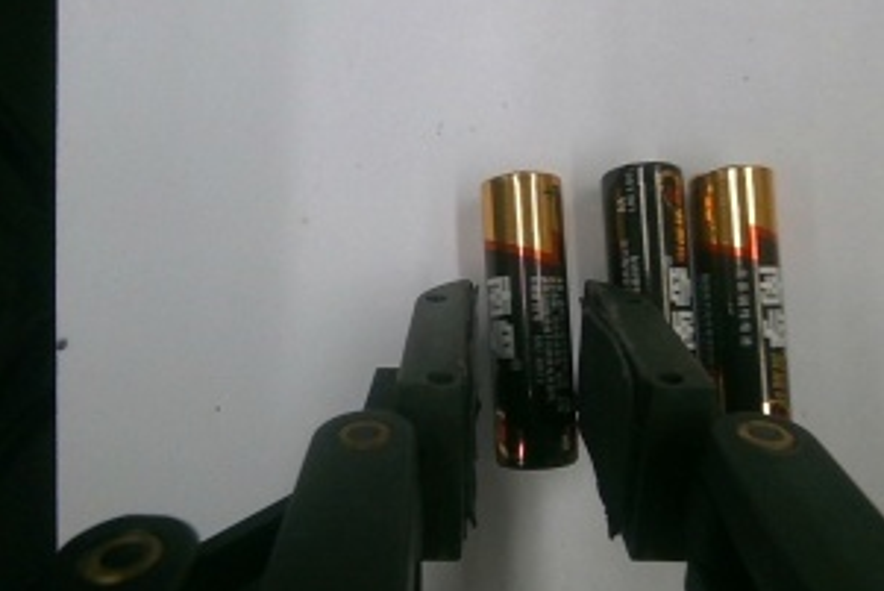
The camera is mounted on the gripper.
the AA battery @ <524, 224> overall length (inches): 1.7
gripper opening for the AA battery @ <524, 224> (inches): 0.4
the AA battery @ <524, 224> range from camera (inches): 3.7
